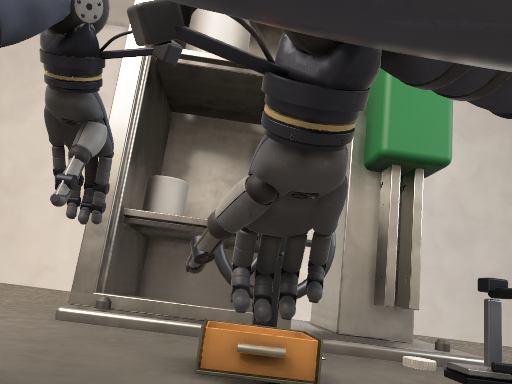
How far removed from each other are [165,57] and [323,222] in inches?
10.13

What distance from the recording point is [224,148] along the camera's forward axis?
4.537 ft

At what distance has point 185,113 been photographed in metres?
1.362

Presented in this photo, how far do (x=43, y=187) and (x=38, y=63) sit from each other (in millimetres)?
1129

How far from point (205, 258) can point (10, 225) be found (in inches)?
143.67

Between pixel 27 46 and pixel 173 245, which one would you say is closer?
pixel 173 245

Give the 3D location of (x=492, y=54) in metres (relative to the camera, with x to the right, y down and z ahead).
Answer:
(0.041, -0.024, 0.075)

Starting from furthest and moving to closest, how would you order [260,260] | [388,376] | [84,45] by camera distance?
[388,376] > [84,45] > [260,260]

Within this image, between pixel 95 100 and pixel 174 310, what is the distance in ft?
1.687

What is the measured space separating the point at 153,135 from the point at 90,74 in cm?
70.4

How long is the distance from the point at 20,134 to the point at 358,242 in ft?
11.355

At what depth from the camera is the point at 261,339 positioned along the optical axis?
47.0 cm

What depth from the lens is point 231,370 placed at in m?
0.460

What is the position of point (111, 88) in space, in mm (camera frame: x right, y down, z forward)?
(-1271, -910, 3746)

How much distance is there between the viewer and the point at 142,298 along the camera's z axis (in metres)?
0.861

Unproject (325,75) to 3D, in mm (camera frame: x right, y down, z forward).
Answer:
(38, -63, 232)

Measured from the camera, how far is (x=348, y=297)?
3.221ft

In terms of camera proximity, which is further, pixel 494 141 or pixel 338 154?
pixel 494 141

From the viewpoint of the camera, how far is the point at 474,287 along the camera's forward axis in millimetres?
3611

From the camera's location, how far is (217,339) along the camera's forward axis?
0.466m

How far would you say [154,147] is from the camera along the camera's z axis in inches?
46.73

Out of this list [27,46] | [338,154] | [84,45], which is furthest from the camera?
[27,46]

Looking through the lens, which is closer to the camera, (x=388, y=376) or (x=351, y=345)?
(x=388, y=376)
